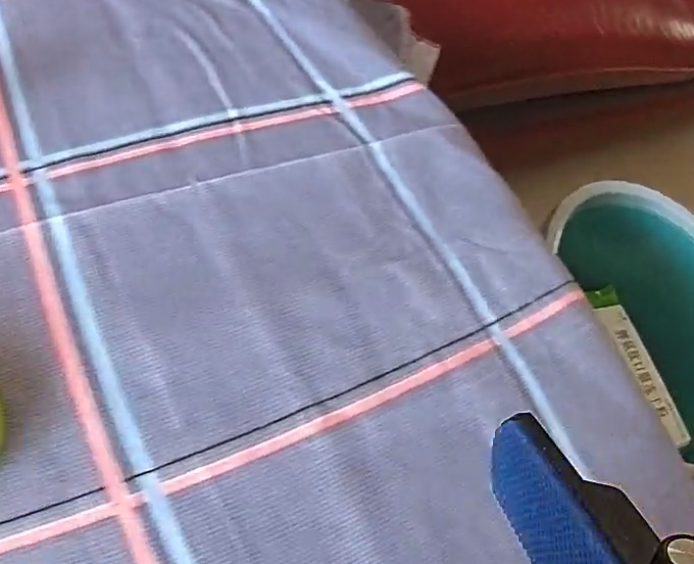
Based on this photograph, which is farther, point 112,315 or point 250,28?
point 250,28

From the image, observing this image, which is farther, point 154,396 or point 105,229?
point 105,229

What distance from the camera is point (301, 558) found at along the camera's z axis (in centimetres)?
20.4

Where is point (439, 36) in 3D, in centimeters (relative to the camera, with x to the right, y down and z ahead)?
(9.7, -23.6, 57.6)

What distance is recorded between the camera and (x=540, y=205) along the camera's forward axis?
1.078 m

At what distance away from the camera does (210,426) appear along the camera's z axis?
22.0 cm

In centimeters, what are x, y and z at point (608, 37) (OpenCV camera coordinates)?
(35.9, -31.1, 73.6)

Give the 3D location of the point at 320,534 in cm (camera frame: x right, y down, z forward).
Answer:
(-0.7, 9.0, 21.1)

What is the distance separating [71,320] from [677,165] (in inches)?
57.37

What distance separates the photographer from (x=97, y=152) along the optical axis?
274 millimetres

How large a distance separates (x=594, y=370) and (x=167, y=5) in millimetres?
320

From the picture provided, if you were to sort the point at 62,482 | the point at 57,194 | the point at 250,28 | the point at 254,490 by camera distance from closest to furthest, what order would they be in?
the point at 62,482
the point at 254,490
the point at 57,194
the point at 250,28

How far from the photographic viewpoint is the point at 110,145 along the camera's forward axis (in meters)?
0.277

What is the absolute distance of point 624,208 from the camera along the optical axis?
18.37 inches

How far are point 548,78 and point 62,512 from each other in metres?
0.695

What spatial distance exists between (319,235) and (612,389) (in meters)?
0.160

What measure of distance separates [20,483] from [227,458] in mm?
74

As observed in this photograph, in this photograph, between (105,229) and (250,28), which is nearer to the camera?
(105,229)

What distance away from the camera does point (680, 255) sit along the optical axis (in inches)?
19.02

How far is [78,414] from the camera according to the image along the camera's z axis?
0.207 metres

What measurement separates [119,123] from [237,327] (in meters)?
0.125

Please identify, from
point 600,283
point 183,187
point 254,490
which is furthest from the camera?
point 600,283

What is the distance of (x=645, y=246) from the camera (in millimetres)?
493
